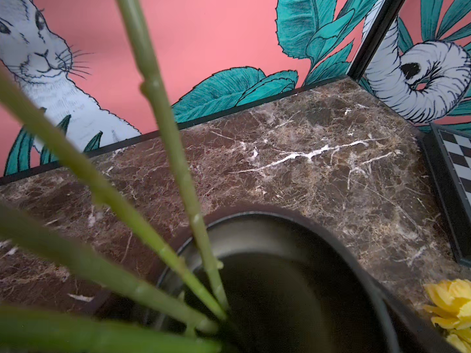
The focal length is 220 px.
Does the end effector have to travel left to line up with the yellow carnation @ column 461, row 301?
nope
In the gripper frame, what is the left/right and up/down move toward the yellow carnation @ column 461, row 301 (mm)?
It's 215 mm to the right and 128 mm down in the gripper's frame.
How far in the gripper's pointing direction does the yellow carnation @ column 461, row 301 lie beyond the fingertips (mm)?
69 mm or so.
